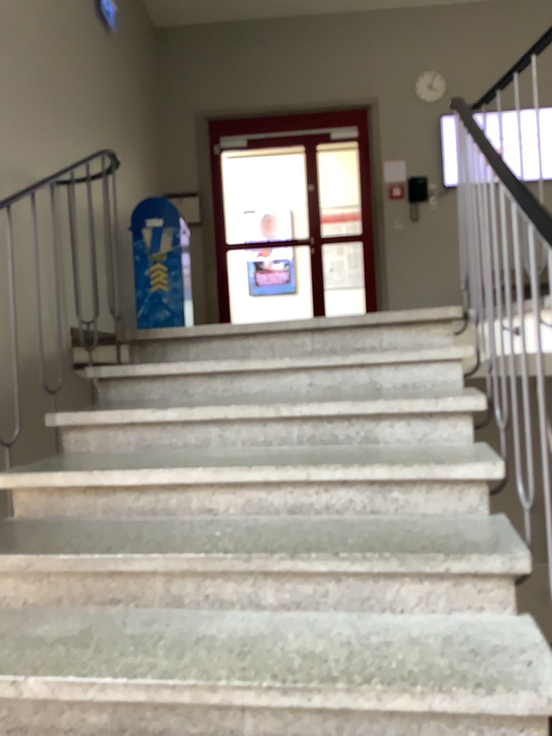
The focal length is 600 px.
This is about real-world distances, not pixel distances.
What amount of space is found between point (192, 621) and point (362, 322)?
157 cm

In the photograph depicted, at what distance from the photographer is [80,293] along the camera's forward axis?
3.46m

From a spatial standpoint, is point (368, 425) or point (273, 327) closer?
point (368, 425)

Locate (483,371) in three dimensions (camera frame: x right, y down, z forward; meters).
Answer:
(0.65, 0.03, 1.89)

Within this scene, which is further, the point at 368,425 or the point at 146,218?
the point at 146,218

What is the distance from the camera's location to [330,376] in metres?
2.38

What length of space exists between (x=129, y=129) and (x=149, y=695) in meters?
4.49

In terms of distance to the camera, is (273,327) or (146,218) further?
(146,218)

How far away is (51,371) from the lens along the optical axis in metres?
3.08

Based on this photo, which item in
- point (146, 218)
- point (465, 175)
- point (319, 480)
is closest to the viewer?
point (319, 480)

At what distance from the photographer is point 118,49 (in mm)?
4594

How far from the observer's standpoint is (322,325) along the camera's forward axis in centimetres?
269

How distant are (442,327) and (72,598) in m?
1.80

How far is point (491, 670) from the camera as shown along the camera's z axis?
1225 mm

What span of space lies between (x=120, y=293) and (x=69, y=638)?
1.97 meters

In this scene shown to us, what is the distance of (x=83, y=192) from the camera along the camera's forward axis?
11.7 ft

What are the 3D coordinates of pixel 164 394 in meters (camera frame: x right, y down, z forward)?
(-0.45, 0.14, 2.42)

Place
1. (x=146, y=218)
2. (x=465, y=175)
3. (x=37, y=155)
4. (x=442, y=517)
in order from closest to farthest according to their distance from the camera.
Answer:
(x=442, y=517) < (x=465, y=175) < (x=37, y=155) < (x=146, y=218)

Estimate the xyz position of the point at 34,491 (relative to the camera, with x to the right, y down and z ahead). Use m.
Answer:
(-0.81, 0.44, 2.03)

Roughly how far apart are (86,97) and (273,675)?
375 cm

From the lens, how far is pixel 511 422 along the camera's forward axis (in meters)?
1.73

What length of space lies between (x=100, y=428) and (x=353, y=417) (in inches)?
37.5

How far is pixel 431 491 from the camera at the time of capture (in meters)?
1.77
